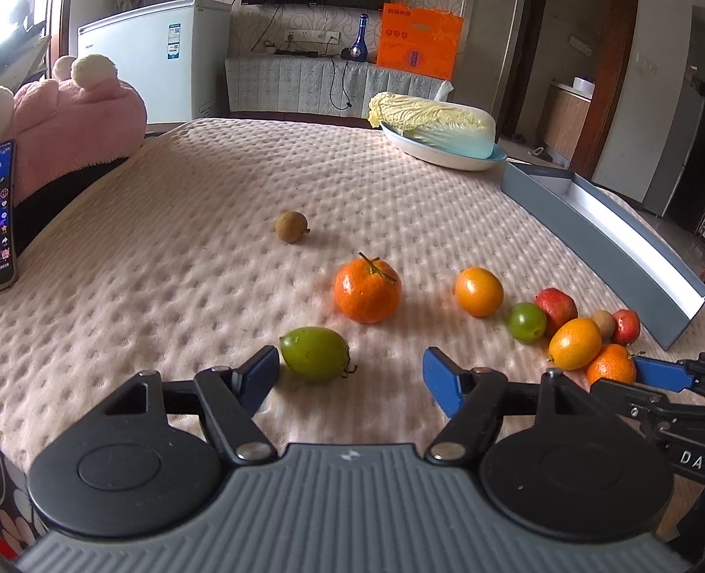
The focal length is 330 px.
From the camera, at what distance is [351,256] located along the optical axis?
24.7 cm

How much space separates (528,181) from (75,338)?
0.467 metres

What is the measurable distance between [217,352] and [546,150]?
374.5 cm

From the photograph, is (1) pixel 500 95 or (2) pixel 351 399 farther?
(1) pixel 500 95

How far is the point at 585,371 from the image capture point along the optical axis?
178 mm

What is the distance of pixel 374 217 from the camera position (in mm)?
297

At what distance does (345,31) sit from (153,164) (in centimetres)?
194.7

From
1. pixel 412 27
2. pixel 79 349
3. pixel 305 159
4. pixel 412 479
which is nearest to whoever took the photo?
pixel 412 479

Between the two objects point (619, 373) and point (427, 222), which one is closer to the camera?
point (619, 373)

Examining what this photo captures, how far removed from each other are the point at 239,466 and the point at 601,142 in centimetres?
300.5

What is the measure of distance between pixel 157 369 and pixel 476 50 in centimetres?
232.1

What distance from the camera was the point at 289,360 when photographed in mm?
150

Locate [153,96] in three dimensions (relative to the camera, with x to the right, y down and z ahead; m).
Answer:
(-1.067, -0.969, 1.334)

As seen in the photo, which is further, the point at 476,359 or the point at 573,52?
the point at 573,52

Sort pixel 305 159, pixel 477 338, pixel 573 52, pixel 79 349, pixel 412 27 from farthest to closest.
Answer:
pixel 573 52 → pixel 412 27 → pixel 305 159 → pixel 477 338 → pixel 79 349

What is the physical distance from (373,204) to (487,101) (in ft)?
6.941

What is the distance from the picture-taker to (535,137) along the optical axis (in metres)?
3.071

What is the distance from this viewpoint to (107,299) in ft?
0.569

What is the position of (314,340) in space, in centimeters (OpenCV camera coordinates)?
(-1.7, 3.0, 15.2)

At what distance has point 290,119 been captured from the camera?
168.0 centimetres

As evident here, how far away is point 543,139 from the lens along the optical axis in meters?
2.936

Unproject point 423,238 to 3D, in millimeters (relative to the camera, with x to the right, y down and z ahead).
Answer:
(63, -33, 281)

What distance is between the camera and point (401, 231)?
28.5 cm
